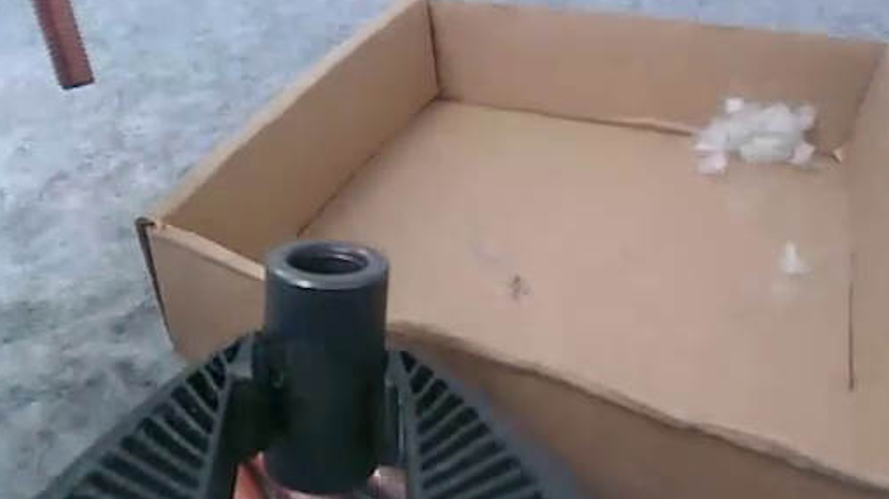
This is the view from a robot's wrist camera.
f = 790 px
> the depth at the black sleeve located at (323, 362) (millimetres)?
112
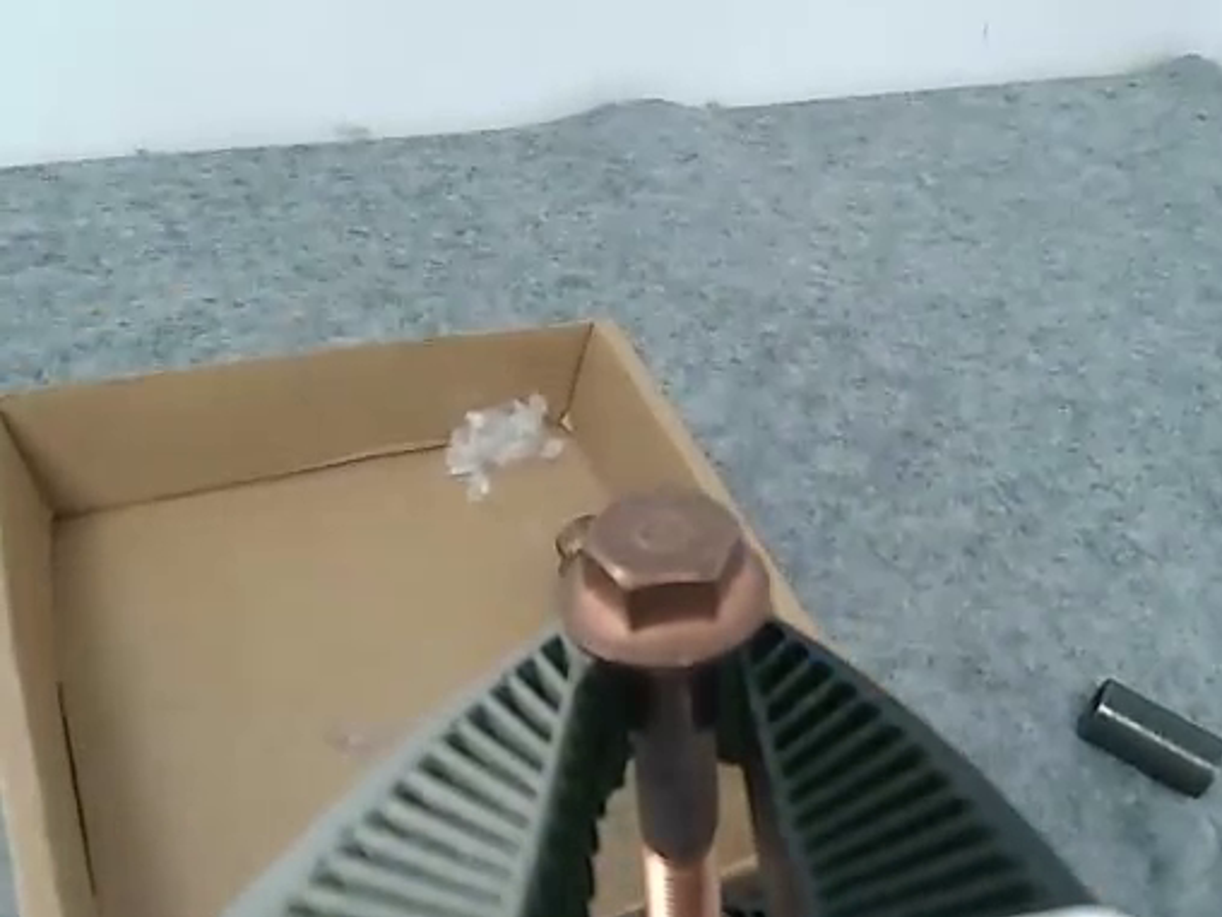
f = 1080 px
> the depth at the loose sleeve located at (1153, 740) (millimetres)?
287
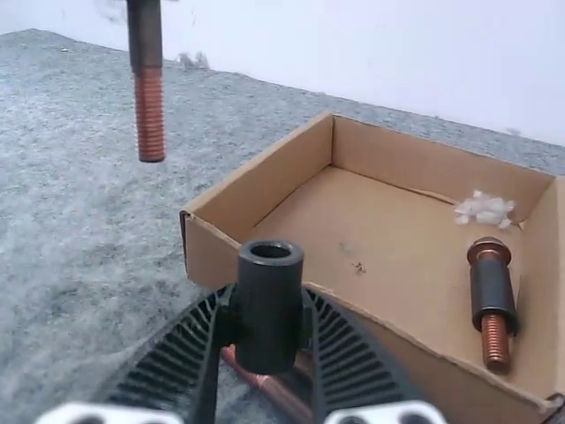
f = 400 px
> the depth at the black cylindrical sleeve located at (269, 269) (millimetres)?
102
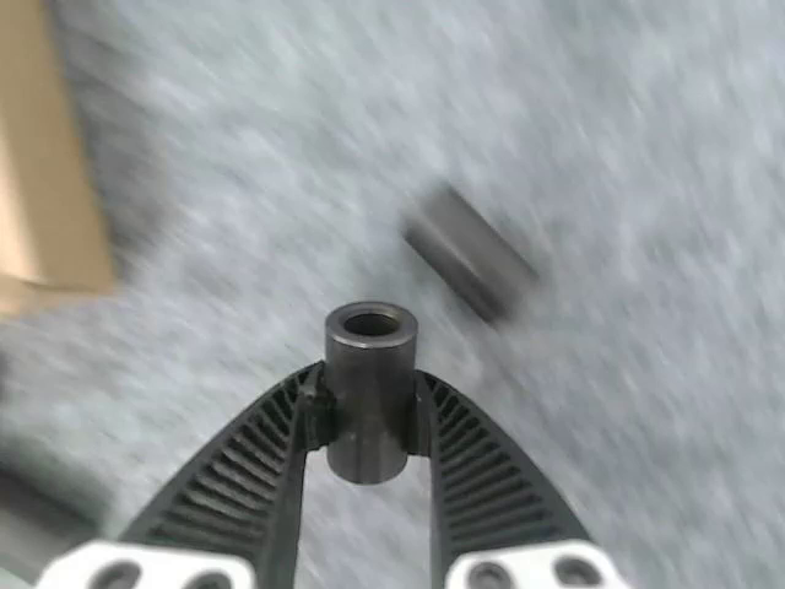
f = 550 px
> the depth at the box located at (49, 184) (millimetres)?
135
